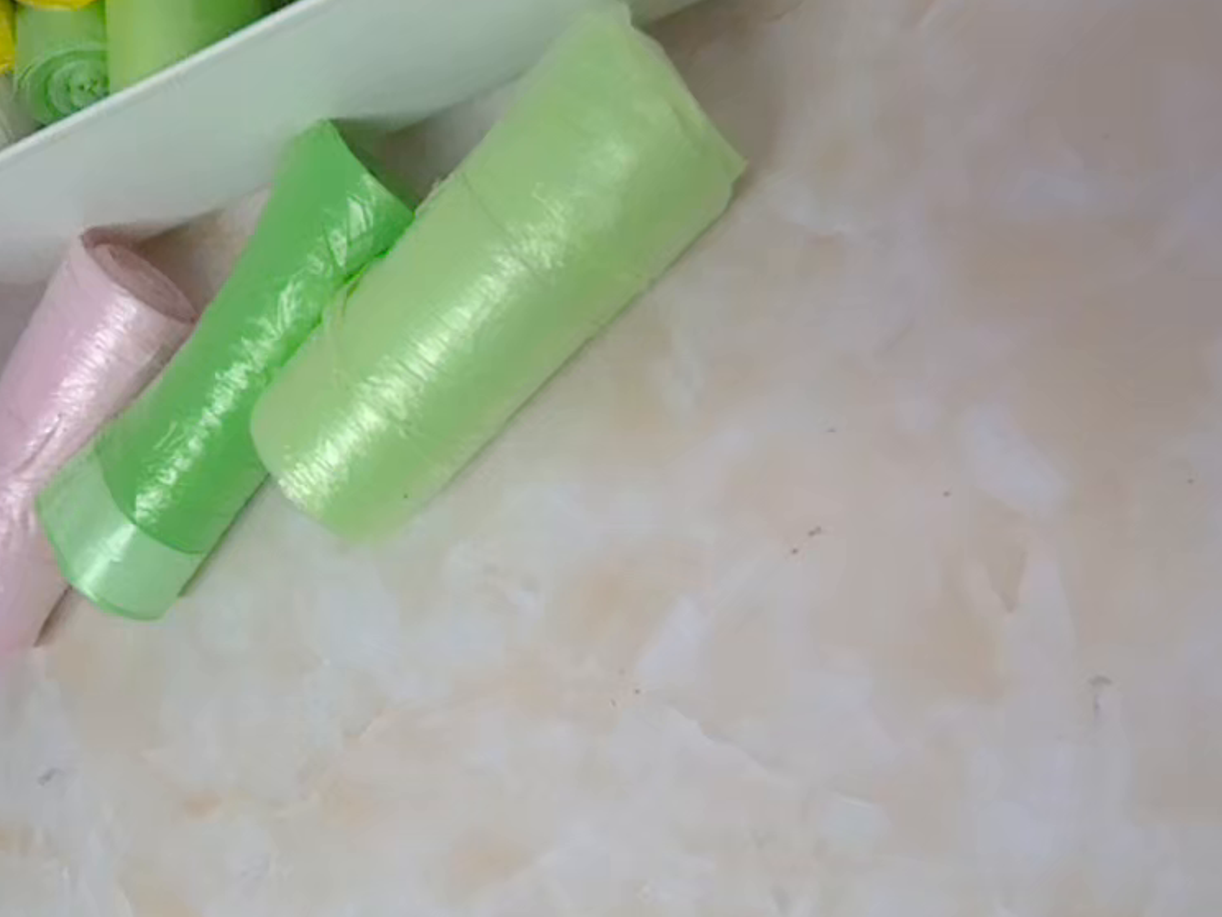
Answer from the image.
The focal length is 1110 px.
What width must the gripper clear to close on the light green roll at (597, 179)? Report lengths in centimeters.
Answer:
4.9 centimetres
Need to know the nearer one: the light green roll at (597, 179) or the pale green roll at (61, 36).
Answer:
The light green roll
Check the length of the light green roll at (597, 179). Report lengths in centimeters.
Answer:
13.4 centimetres
